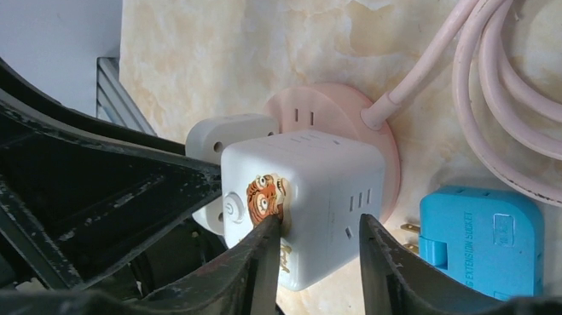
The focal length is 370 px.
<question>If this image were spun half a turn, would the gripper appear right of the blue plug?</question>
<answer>yes</answer>
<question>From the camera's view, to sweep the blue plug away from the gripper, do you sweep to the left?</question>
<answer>no</answer>
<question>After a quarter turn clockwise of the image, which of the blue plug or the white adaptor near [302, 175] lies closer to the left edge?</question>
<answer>the blue plug</answer>
